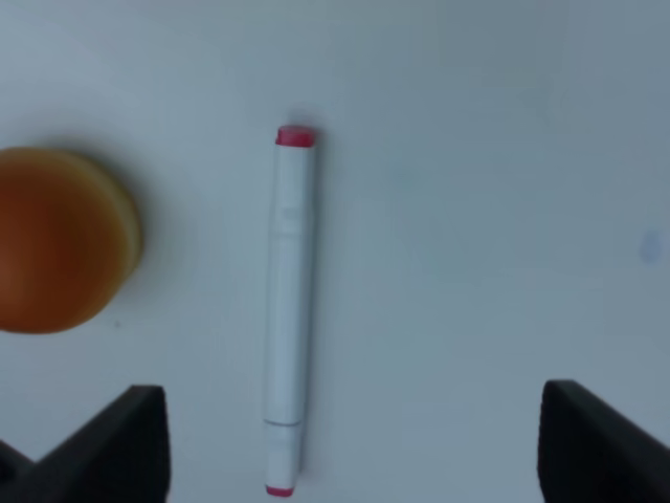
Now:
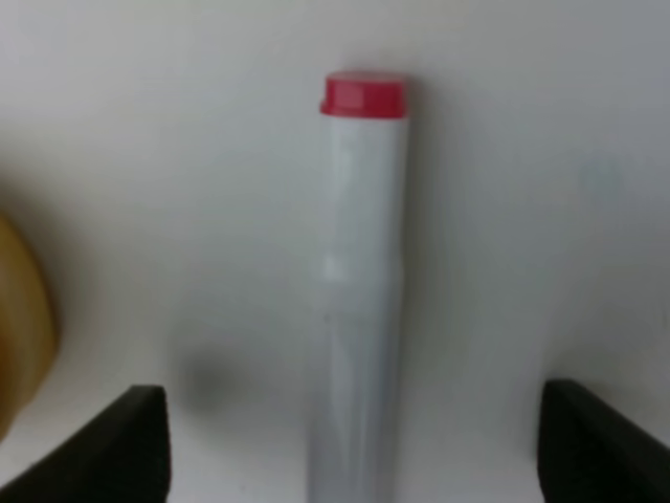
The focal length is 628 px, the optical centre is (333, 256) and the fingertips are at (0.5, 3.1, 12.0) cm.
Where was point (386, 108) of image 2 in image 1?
[303, 142]
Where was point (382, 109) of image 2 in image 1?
[301, 143]
